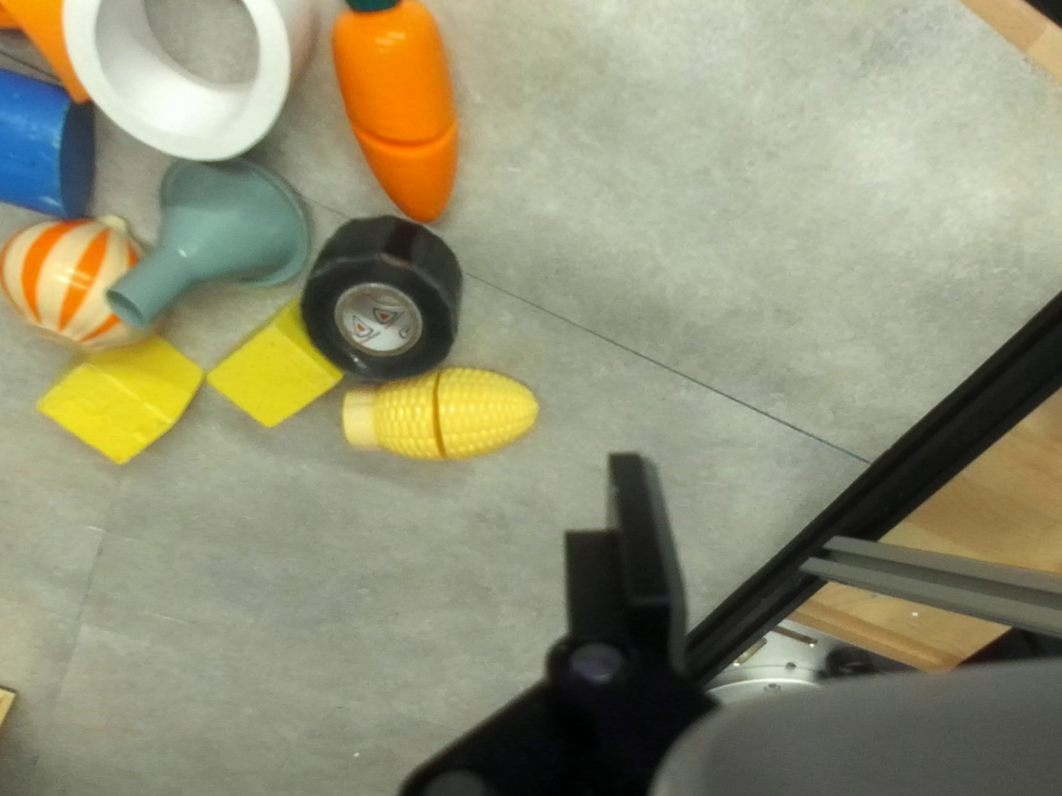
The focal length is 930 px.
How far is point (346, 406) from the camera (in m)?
0.373
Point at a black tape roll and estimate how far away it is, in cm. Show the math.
Pixel: (385, 278)
Edge pixels: (310, 273), (456, 322)
Span in pixels = sqrt((456 - 310)**2 + (322 - 273)**2) = 154 px
True span ~ 5.3 cm
Depth = focal length * true span / span in pixels = 930 * 5.3 / 154 = 32.0 cm
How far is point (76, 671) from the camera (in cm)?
54.7
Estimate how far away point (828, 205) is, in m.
0.332
